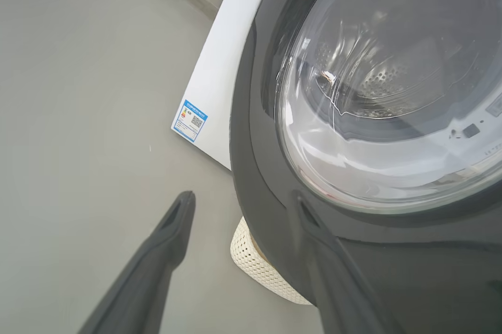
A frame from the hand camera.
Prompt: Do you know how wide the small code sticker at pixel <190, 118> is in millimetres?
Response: 72 mm

